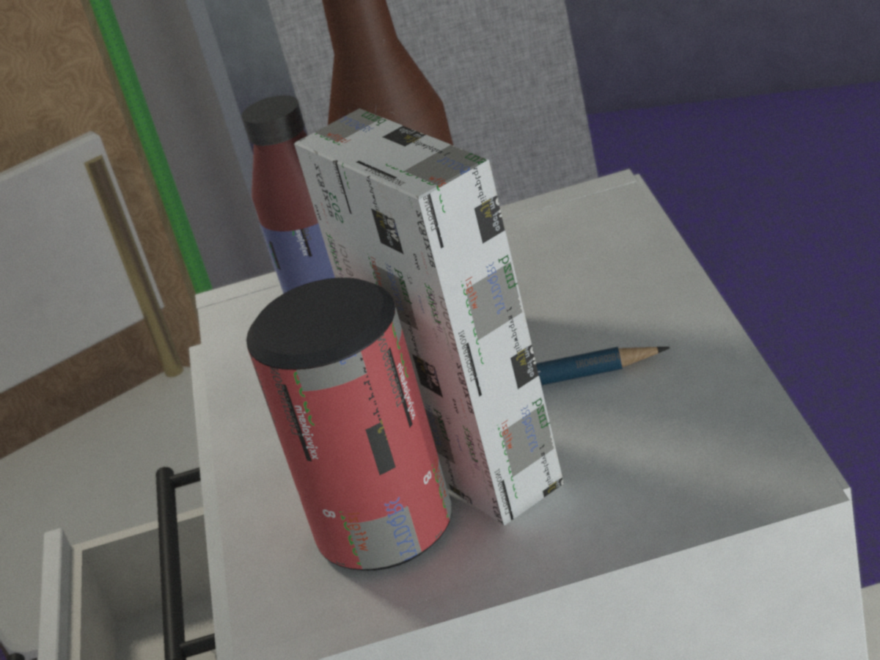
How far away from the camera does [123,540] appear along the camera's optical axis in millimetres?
1009

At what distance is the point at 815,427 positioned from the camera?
2.629 metres

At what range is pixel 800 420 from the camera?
74.3 cm

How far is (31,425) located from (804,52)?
196.9 cm

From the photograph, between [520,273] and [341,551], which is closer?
[341,551]

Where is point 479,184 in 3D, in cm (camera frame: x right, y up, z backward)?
(1.6, 6.0, -65.0)

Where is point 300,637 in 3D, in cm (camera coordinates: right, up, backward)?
(-6.1, -13.5, -69.6)

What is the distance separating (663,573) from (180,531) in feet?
1.366

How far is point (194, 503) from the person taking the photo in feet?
6.754

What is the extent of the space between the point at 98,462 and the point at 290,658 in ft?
5.099

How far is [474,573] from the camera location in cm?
70.6

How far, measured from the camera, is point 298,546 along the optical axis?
0.748 metres

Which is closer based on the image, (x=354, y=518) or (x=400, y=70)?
(x=354, y=518)

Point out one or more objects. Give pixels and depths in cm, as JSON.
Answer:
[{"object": "box", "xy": [443, 296], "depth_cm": 65.9}]

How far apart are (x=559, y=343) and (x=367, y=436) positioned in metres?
0.192

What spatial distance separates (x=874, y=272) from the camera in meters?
2.962

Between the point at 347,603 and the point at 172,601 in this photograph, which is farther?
the point at 172,601

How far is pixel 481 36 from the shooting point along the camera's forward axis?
2.298 meters
